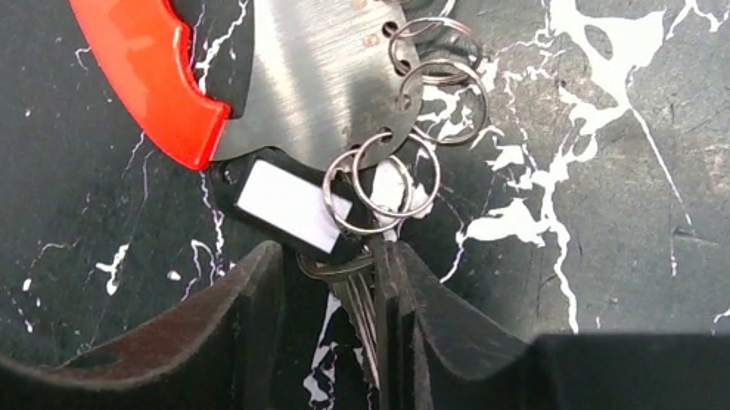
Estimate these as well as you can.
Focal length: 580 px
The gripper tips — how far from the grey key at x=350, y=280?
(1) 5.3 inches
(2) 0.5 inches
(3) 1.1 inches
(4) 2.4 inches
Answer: (2) 0.5 inches
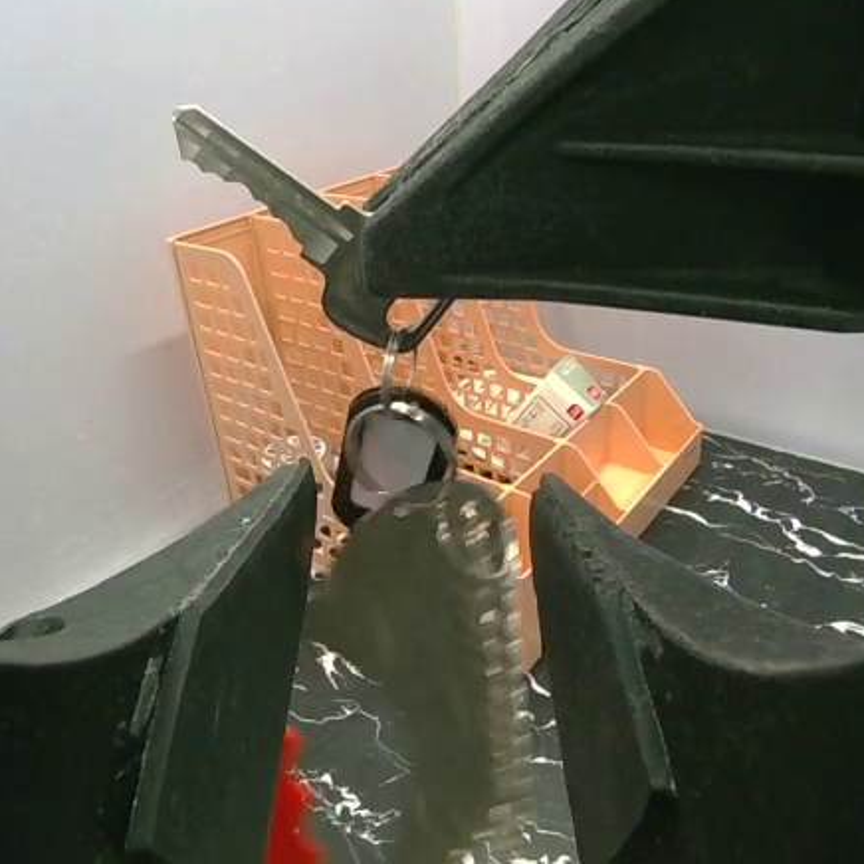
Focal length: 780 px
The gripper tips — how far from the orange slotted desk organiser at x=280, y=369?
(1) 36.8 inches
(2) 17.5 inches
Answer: (2) 17.5 inches
